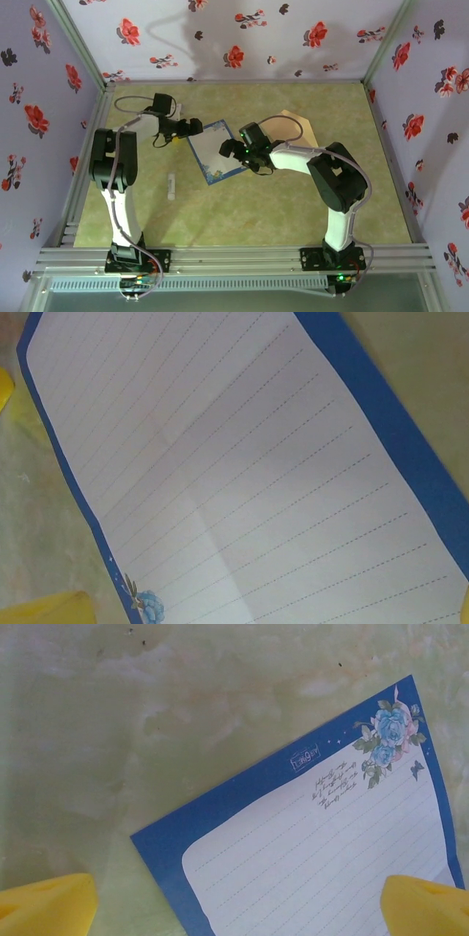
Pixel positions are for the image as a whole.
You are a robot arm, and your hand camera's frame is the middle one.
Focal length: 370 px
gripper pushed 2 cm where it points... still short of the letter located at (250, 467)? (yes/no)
Yes.
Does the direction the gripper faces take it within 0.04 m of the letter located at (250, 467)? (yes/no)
Yes.
